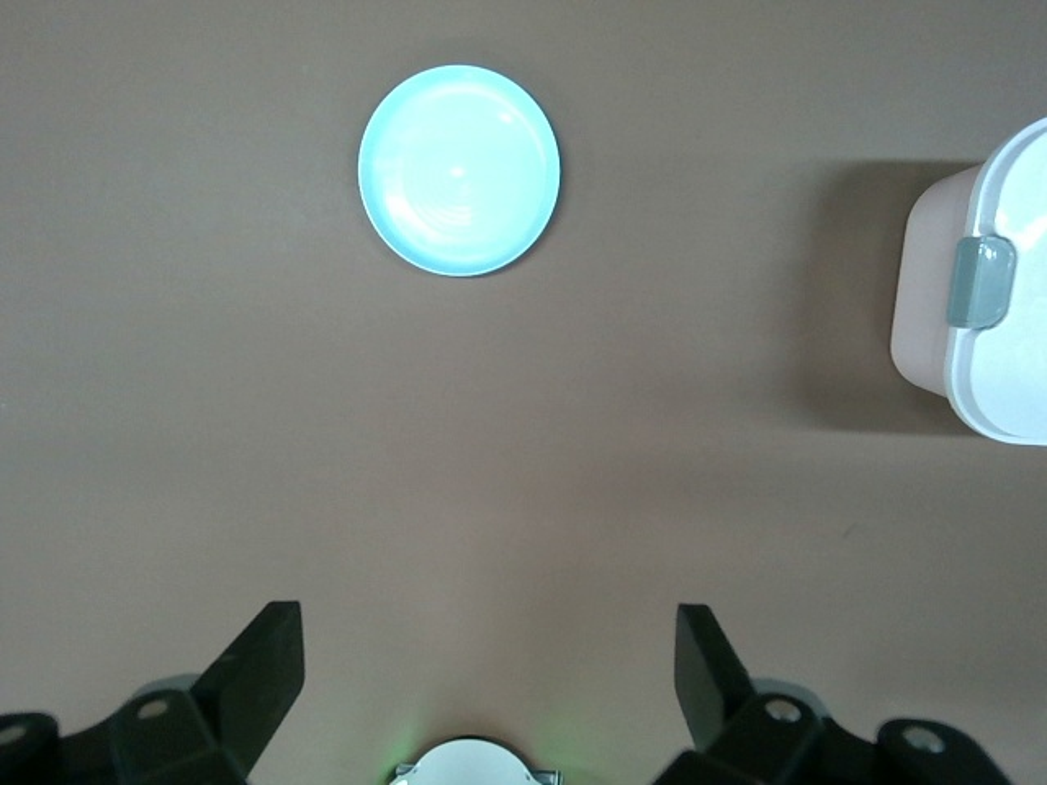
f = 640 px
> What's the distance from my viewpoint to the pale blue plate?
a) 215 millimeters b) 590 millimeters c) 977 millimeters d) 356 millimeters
b
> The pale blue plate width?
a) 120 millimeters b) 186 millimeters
b
